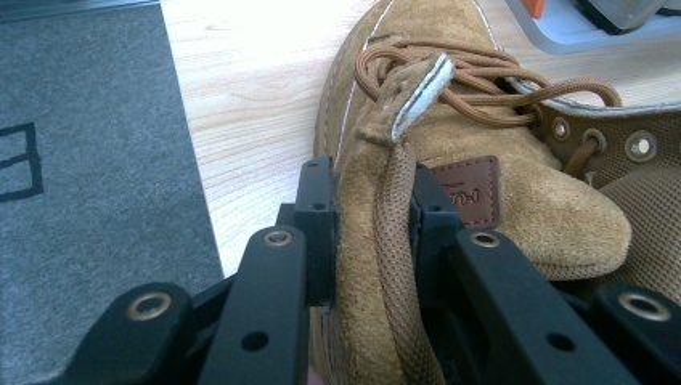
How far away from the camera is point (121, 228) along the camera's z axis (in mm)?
794

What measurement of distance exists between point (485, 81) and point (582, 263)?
10.1 centimetres

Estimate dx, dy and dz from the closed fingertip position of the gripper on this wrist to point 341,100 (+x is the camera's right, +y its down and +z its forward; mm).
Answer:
(-4, -43, 74)

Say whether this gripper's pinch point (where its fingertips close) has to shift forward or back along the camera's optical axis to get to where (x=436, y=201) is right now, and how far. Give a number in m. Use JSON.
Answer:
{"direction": "back", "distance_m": 0.023}

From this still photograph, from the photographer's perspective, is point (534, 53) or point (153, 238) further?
point (153, 238)

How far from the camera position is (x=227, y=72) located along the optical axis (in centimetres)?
24.3

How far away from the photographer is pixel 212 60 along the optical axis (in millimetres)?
246

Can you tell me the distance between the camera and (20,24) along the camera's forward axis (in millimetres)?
936

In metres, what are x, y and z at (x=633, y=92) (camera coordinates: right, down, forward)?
(0.244, -0.084, 0.288)

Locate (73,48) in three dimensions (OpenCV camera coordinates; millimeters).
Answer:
(-723, -389, 935)

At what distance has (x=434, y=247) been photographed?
82 mm

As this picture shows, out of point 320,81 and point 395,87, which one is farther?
point 320,81

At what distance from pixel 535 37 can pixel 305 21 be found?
19.1cm

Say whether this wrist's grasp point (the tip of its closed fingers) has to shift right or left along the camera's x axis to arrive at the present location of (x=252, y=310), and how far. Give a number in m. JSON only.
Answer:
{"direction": "left", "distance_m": 0.019}

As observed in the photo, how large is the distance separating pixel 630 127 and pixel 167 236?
0.857m

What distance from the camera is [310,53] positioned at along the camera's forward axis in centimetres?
25.9

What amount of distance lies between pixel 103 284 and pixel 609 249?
2.946 feet

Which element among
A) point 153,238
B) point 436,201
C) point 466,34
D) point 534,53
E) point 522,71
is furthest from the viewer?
point 153,238

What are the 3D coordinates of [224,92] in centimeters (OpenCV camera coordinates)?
(-7.9, -6.9, 23.8)

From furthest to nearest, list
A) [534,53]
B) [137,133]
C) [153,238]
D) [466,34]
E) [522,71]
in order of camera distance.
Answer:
[137,133]
[153,238]
[534,53]
[466,34]
[522,71]

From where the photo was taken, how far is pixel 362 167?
96 mm

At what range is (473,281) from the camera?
2.57 inches

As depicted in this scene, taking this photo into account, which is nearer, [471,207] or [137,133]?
[471,207]

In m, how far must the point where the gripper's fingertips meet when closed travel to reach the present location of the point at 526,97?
0.097

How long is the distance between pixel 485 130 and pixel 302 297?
0.118 meters

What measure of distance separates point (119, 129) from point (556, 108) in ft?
3.232

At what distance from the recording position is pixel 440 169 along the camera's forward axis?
0.373ft
